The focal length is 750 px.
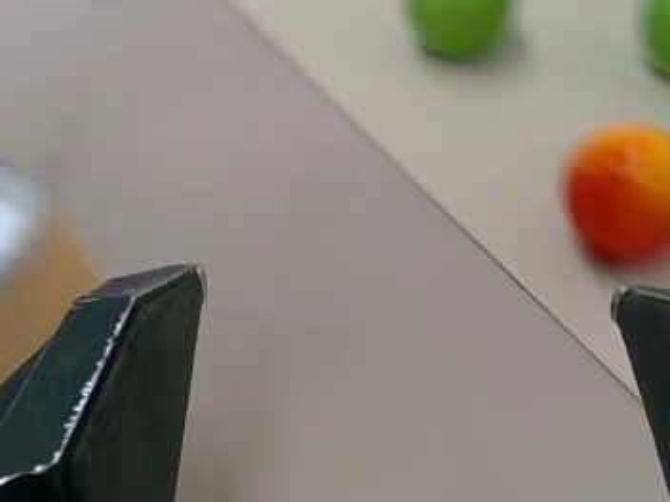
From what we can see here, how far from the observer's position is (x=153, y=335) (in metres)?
0.08

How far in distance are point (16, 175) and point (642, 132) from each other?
0.29 m

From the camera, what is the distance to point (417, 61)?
539 mm

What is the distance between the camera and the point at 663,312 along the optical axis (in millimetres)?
89

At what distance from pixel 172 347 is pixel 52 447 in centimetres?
2.8

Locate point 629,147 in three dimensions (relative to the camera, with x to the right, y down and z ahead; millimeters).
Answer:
(143, -51, 362)

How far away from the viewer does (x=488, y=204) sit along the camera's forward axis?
17.17 inches

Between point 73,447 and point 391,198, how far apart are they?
39.4 cm

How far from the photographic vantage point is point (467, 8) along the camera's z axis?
49.1cm

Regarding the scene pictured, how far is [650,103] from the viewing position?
48.6cm

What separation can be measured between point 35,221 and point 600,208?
261mm

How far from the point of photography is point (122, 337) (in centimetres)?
7.1

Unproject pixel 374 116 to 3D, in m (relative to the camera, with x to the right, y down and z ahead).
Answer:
(0.026, -0.089, 0.500)

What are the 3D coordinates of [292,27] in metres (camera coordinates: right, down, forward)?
(-0.033, -0.173, 0.584)

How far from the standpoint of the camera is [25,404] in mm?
64

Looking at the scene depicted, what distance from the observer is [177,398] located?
3.54 inches
